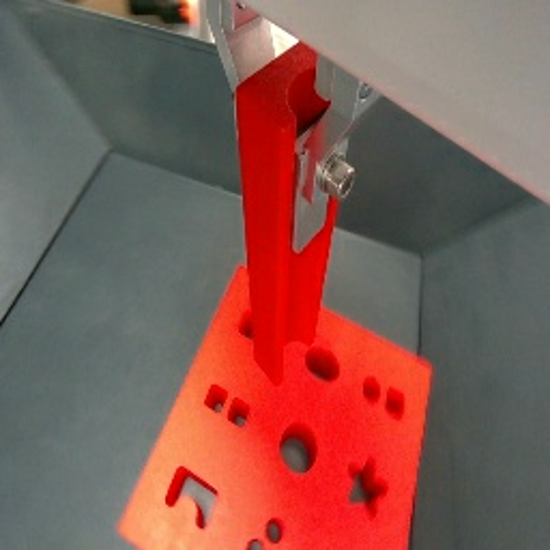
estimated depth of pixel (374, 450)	31.7 centimeters.
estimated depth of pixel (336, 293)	44.2 centimeters.
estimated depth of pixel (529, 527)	26.8 centimeters.
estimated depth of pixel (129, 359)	39.2 centimeters.
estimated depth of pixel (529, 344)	31.9 centimeters.
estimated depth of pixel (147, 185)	50.2 centimeters.
